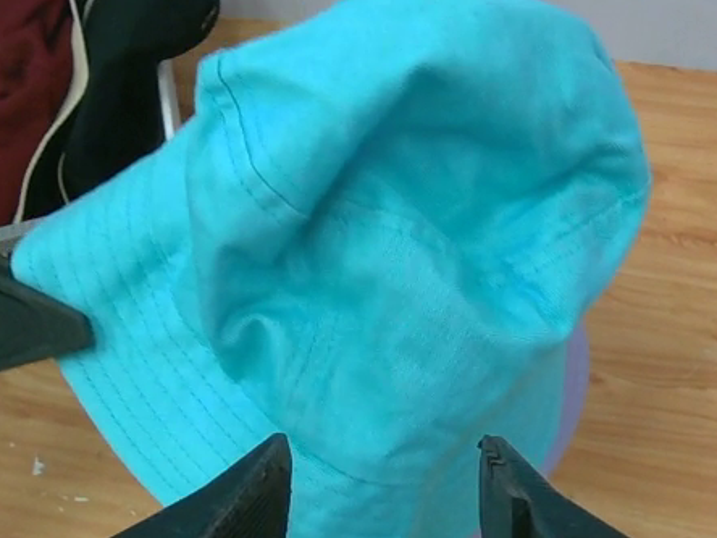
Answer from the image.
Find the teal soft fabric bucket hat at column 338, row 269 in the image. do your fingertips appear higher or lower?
lower

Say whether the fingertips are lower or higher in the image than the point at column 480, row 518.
higher

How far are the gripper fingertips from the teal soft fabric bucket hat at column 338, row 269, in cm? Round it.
7 centimeters

